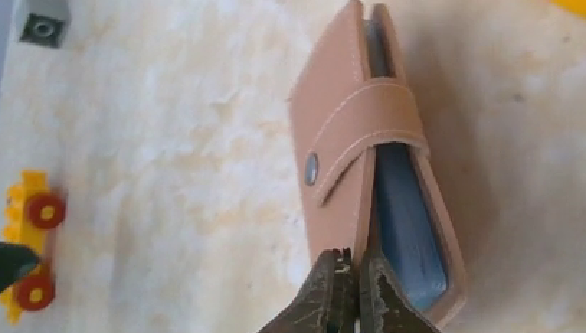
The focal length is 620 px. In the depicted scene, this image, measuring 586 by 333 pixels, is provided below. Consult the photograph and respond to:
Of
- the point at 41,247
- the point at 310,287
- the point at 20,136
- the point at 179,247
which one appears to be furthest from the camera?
the point at 20,136

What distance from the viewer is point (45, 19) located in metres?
0.531

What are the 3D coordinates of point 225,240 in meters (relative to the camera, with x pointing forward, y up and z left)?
(0.315, -0.037, 0.032)

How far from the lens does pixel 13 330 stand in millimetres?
583

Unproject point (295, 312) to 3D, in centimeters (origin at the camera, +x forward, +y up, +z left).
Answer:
(10.3, -2.4, -0.1)

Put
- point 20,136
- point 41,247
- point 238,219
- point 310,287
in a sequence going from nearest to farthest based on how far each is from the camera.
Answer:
point 310,287
point 238,219
point 41,247
point 20,136

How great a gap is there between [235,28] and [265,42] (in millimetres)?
31

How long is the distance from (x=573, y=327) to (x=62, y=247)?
42.1 cm

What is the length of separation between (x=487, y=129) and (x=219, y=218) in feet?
0.540

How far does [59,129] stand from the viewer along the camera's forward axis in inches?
20.88

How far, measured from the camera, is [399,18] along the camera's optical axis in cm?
23.2

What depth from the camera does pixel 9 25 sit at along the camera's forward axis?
744mm

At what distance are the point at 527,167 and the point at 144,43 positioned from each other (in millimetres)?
294

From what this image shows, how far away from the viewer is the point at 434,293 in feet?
0.518

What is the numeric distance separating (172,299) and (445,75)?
0.213m

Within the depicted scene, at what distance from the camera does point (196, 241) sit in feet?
1.109

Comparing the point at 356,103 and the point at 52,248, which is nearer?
the point at 356,103

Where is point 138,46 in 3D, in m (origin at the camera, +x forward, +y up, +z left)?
(0.421, 0.077, 0.098)

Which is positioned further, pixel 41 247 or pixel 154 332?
pixel 41 247

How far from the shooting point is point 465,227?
0.198m

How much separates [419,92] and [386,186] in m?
0.063

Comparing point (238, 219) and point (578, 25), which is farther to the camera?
point (238, 219)

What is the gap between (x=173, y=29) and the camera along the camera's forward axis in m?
0.383
